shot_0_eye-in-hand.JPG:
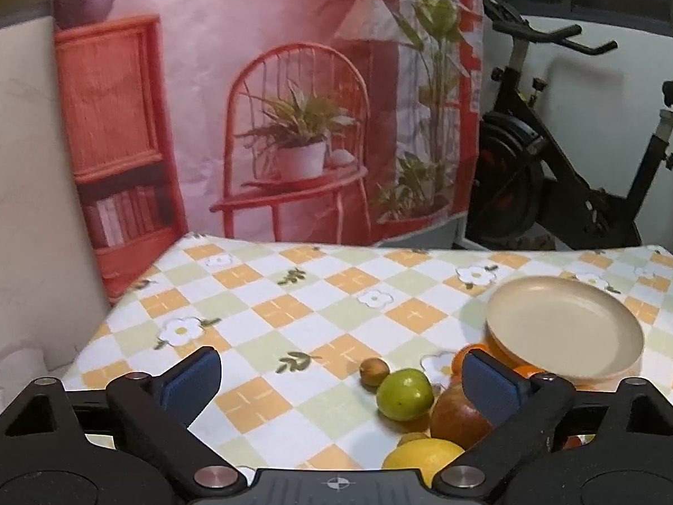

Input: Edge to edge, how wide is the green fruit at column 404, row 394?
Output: 5.0 cm
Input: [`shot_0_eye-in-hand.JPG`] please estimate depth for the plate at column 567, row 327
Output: 44.4 cm
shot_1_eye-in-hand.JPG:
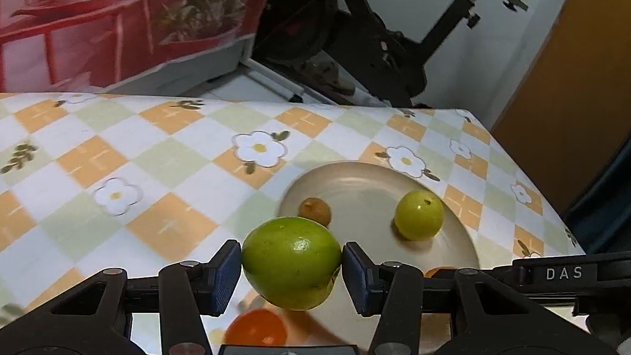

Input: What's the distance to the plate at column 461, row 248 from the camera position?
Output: 30.8 cm
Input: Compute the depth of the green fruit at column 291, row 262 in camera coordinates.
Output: 14.0 cm
